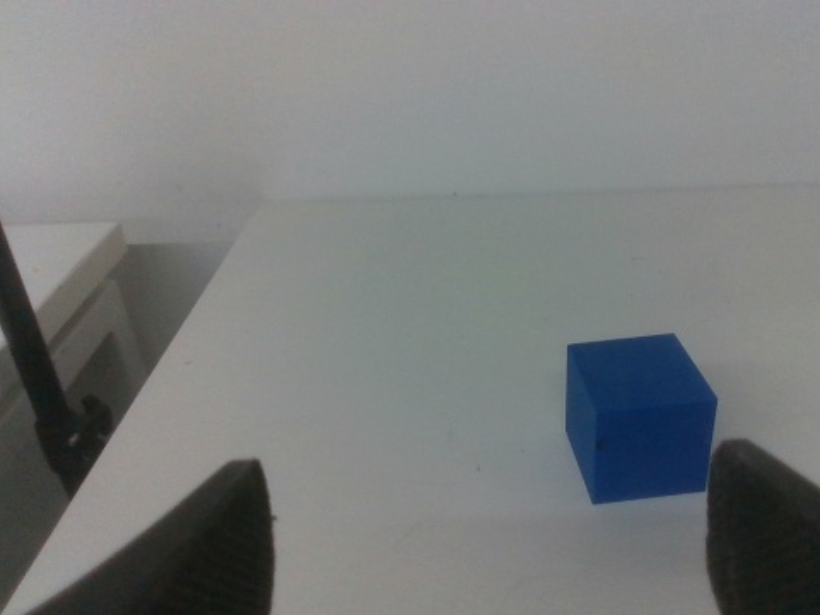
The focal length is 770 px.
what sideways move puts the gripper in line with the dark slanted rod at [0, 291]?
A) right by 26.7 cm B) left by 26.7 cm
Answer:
B) left by 26.7 cm
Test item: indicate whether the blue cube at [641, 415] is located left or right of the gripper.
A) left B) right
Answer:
B) right
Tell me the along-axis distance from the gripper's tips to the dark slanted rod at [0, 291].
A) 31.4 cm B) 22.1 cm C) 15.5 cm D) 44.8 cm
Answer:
A) 31.4 cm
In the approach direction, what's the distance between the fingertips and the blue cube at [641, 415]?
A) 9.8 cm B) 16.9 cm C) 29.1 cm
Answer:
B) 16.9 cm
